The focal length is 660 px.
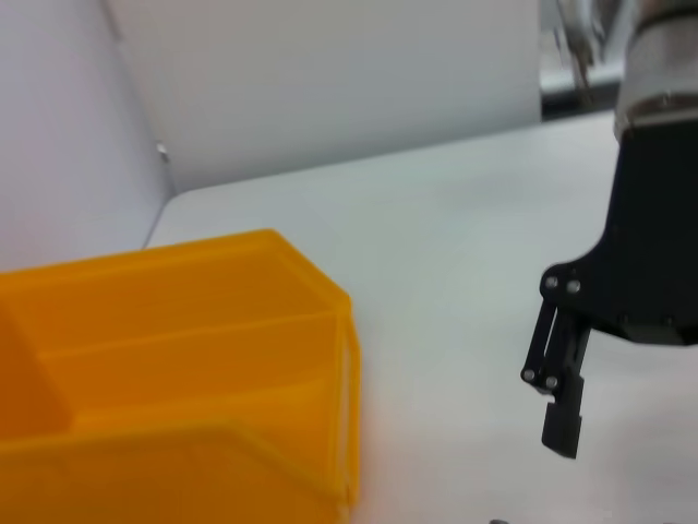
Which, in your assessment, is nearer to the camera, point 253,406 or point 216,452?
point 216,452

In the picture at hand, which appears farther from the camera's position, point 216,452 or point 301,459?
point 301,459

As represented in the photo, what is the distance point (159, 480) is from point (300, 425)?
124 mm

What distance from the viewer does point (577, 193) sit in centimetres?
63.6

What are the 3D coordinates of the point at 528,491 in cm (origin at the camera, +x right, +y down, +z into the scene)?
(10.1, 12.3, 36.3)

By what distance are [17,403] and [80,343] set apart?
0.168ft

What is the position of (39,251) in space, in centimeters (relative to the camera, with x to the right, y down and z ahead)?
(-21.6, -0.9, 48.1)

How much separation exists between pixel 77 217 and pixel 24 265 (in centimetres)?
8.5

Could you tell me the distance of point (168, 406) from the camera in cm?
46.7

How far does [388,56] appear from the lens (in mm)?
673

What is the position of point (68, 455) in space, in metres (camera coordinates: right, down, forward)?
(-0.126, 0.088, 0.311)

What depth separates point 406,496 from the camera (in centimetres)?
37.4

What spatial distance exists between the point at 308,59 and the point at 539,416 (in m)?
0.436

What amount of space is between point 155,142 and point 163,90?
0.196 ft

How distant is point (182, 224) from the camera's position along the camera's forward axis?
0.707 m

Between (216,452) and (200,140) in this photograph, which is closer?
(216,452)

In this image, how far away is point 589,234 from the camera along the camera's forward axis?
572mm

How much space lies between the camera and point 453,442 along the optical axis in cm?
40.0

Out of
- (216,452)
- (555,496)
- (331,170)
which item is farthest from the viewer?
(331,170)

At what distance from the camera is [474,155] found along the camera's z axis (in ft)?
2.431

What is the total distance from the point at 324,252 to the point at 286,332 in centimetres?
19.5

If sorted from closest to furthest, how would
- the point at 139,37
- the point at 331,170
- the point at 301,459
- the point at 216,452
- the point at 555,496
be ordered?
the point at 216,452 → the point at 555,496 → the point at 301,459 → the point at 139,37 → the point at 331,170

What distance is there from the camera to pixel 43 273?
0.423 metres
